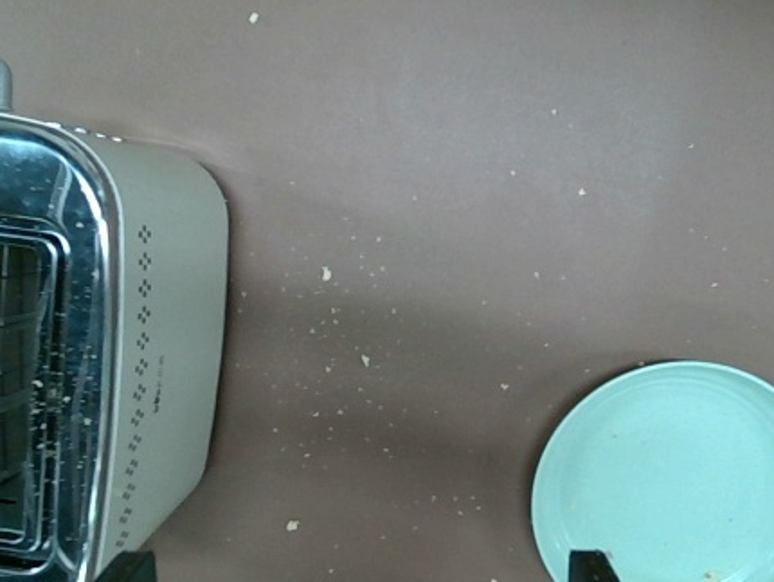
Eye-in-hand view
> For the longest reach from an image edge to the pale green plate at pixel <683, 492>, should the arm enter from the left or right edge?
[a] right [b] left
[b] left
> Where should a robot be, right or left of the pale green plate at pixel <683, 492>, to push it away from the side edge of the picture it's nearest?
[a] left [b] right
[b] right
